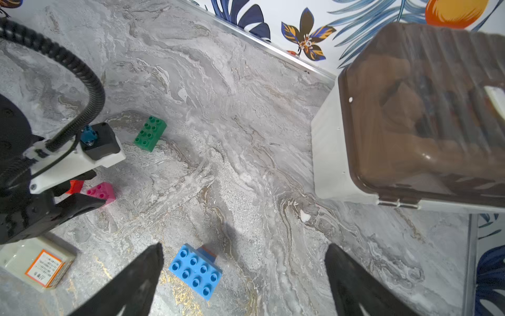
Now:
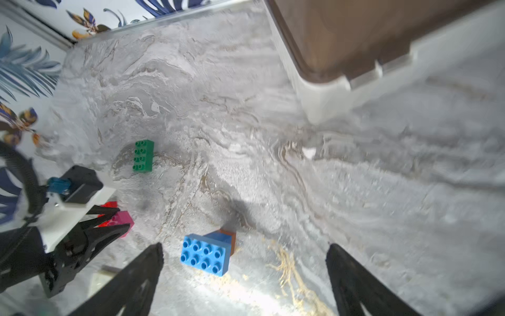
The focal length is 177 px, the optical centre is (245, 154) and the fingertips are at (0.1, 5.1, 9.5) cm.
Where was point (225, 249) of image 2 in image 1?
[220, 275]
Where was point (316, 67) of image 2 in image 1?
[363, 176]
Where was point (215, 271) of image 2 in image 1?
[205, 294]
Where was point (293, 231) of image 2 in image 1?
[269, 277]
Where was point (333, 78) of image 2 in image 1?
[371, 192]
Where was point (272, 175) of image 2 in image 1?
[269, 220]
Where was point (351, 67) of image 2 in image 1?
[382, 192]
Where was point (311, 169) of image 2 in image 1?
[301, 231]
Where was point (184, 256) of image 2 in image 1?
[176, 265]
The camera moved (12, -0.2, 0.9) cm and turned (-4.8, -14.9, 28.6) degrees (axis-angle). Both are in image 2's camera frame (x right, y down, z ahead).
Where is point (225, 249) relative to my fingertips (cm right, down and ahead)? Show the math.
Match in image 1: (220, 275)
Lens distortion: small
Corrected for the turn = (220, 275) rotated by (4.8, 14.9, -28.6) degrees = (321, 245)
Shift in x = 321 − 225 = 96 px
Pixels from centre = 321 − 245 = 76 px
Depth = (focal length × move right − pixels from centre × move ahead) / shift = (177 × 12 − 76 × 0.9) / 96 = (2124 − 68.4) / 96 = 2055.6 / 96 = 21.4 cm
Right of the camera ≈ -2.4 cm
Down from the camera ≈ 10.7 cm
From the fingertips = (right, down, depth) − fingertips = (-2.4, 10.7, 21.4) − (0.1, 5.1, 9.5) = (-2.5, 5.6, 11.9) cm
Between the fingers? no
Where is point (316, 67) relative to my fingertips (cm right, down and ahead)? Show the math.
Match in image 1: (363, 176)
Lens distortion: small
Corrected for the turn = (363, 176) rotated by (4.8, 14.9, -28.6) degrees = (436, 77)
Shift in x = 436 − 316 = 120 px
Pixels from centre = 436 − 245 = 191 px
Depth = (focal length × move right − pixels from centre × move ahead) / shift = (177 × 12 − 191 × 0.9) / 120 = (2124 − 171.9) / 120 = 1952.1 / 120 = 16.3 cm
Right of the camera ≈ 6.5 cm
Down from the camera ≈ -7.5 cm
From the fingertips = (right, down, depth) − fingertips = (6.5, -7.5, 16.3) − (0.1, 5.1, 9.5) = (6.4, -12.6, 6.8) cm
Between the fingers? no
